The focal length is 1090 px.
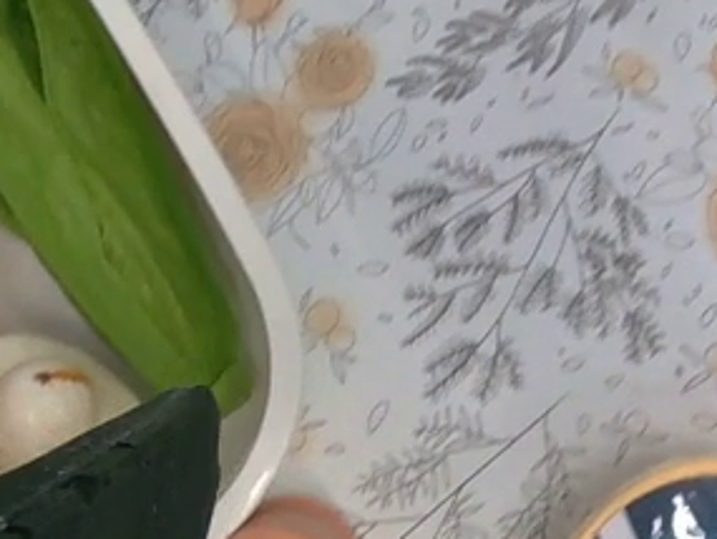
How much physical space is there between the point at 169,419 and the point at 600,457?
250 mm

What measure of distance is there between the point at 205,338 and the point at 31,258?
80 millimetres

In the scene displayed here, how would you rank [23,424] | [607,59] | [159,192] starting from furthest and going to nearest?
[607,59] → [159,192] → [23,424]

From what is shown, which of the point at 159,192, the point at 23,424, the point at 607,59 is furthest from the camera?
the point at 607,59

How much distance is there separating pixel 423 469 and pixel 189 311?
0.309 feet

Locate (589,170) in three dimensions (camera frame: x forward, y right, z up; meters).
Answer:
(0.374, 0.082, 0.035)

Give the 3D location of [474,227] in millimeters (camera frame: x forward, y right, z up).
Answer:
(378, 41, 14)

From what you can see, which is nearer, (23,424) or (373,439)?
(23,424)

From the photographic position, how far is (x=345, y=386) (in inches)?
14.86

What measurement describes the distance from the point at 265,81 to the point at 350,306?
0.09 m

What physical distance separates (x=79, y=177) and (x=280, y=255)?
0.07 m

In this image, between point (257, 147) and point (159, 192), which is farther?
point (257, 147)

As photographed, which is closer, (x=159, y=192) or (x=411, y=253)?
(x=159, y=192)

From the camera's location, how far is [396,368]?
0.38 meters

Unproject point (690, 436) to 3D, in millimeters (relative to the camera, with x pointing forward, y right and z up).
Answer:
(357, 113, -57)

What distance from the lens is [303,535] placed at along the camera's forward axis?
1.111 ft

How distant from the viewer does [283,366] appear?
300 millimetres

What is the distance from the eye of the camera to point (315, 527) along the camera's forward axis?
0.35 meters

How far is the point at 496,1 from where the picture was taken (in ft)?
1.27

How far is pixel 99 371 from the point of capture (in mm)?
369

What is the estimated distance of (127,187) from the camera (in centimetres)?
35.0

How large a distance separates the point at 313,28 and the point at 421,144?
0.06m

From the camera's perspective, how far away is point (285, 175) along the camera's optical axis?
39.1 centimetres
